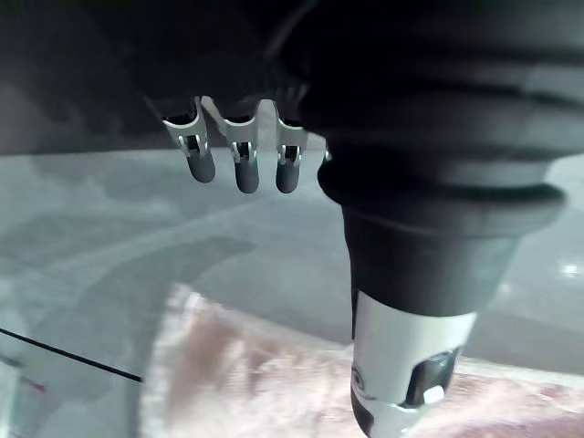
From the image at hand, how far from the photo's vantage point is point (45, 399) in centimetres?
21.5

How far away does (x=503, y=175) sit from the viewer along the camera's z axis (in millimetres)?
55

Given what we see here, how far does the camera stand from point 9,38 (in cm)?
16.7

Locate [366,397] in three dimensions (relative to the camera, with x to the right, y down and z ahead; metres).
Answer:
(0.023, 0.057, 0.092)

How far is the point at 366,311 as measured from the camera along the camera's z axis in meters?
0.079

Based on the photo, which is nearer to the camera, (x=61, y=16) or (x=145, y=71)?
(x=145, y=71)

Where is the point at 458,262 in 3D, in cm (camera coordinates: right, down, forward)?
(3.5, 0.8, 6.0)

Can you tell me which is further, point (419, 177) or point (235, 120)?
point (235, 120)

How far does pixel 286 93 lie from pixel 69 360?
26.8 centimetres

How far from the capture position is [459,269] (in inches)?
2.39

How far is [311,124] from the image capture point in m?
0.066

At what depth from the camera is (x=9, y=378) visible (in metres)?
0.225

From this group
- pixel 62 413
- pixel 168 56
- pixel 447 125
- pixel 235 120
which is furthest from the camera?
pixel 62 413

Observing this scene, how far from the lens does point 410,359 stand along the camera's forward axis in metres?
0.076

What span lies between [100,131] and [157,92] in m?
0.214

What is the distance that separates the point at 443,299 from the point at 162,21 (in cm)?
9.1

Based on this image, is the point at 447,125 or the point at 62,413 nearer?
the point at 447,125

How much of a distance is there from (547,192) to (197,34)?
85 mm

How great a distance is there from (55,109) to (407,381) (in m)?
0.328

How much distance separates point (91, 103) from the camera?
226 millimetres

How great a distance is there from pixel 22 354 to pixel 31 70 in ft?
0.737

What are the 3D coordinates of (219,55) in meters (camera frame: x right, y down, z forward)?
(-0.020, -0.044, 0.070)

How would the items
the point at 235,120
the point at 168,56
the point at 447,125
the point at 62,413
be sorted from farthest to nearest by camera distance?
the point at 62,413 > the point at 235,120 > the point at 168,56 > the point at 447,125
